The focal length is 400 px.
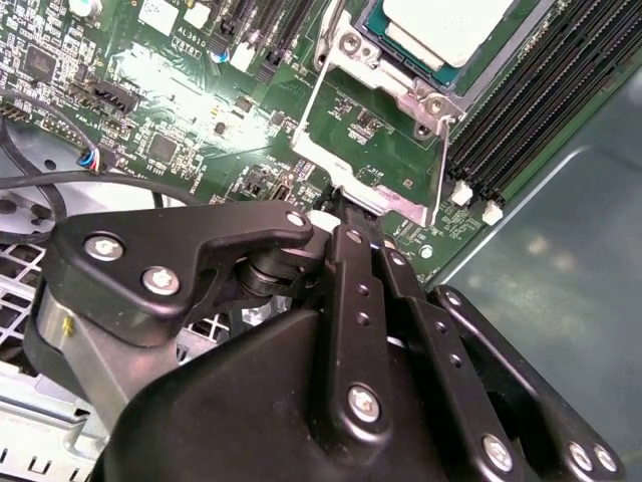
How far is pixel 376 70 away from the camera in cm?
17.1

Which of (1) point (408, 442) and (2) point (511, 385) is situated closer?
(1) point (408, 442)

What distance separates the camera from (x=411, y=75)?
0.173 metres

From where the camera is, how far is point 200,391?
61 millimetres

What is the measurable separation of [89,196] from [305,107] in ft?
0.434

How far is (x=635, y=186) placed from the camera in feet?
0.507

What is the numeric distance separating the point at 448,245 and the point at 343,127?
92mm

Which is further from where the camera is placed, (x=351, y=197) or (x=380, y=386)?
(x=351, y=197)

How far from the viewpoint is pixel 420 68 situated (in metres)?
0.170

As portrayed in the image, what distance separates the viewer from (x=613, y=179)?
16.4 centimetres

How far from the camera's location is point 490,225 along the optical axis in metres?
0.215

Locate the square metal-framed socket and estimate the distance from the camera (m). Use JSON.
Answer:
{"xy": [347, 49], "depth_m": 0.165}

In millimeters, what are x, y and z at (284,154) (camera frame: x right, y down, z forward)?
(-17, -41, 195)

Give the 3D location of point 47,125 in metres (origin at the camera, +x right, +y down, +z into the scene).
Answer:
(-0.128, -0.053, 0.185)

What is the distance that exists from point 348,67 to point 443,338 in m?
0.125

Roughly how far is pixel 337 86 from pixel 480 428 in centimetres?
15.0

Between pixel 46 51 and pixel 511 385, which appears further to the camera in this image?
pixel 46 51

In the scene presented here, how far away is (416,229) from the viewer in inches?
8.62
